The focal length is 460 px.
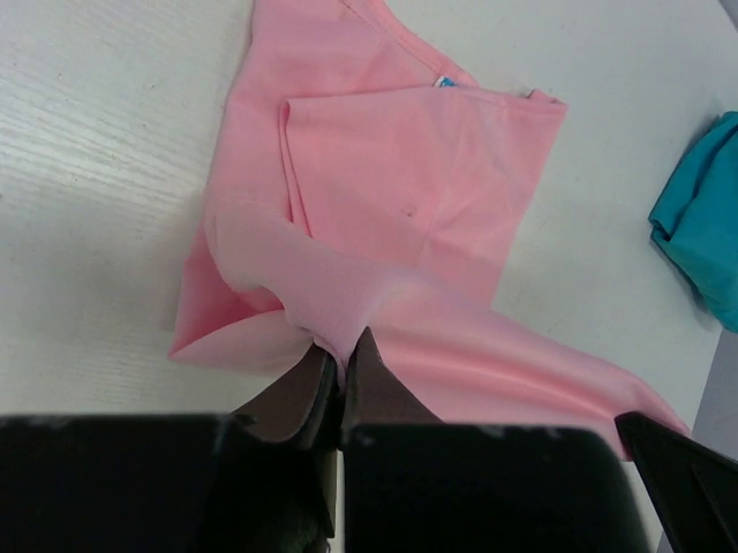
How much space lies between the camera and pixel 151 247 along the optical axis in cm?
23.5

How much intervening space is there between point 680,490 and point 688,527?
0.64 inches

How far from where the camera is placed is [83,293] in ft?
0.730

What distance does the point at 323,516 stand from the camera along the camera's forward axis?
7.8cm

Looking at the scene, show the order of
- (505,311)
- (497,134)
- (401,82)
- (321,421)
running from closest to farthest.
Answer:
1. (321,421)
2. (401,82)
3. (497,134)
4. (505,311)

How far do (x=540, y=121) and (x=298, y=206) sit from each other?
22.7 centimetres

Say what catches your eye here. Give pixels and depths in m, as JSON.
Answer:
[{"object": "cloth", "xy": [392, 196], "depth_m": 0.308}]

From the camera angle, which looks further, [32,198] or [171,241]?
[171,241]

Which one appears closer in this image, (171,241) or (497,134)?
(171,241)

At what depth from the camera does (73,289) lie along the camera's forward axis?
0.220 meters

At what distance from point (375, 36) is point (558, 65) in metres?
0.181

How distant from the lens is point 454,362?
207 mm

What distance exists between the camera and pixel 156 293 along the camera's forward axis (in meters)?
0.240

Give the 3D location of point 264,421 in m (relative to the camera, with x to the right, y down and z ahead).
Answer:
(-0.016, 0.022, 0.073)

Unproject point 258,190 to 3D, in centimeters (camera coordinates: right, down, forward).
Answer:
(-6.2, -5.2, 25.9)

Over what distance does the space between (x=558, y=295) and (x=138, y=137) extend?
1.195 ft

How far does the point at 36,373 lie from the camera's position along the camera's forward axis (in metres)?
0.217

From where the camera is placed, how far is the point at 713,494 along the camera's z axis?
8.55 inches
